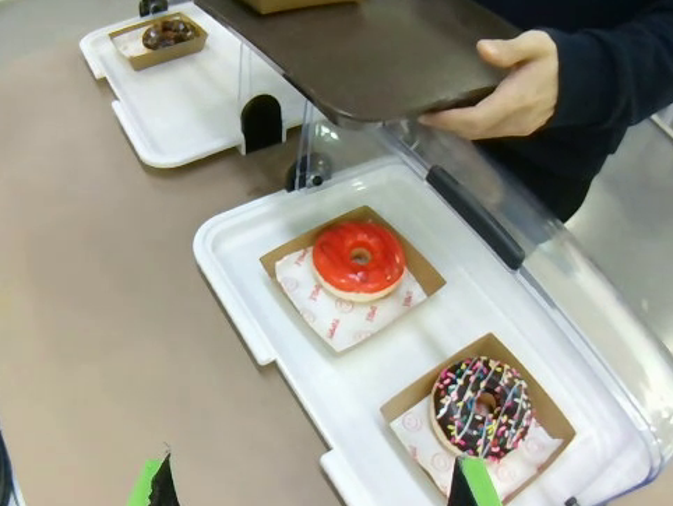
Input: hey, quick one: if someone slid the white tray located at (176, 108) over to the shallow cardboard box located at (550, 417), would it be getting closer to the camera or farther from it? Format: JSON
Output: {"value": "closer"}
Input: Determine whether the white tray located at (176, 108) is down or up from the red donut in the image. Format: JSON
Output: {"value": "up"}
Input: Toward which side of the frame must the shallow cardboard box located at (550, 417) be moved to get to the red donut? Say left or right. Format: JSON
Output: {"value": "left"}
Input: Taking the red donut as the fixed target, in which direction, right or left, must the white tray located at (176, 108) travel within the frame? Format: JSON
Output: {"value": "right"}
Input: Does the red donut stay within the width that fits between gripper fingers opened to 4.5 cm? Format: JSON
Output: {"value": false}
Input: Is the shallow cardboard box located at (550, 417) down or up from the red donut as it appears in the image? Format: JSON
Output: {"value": "down"}
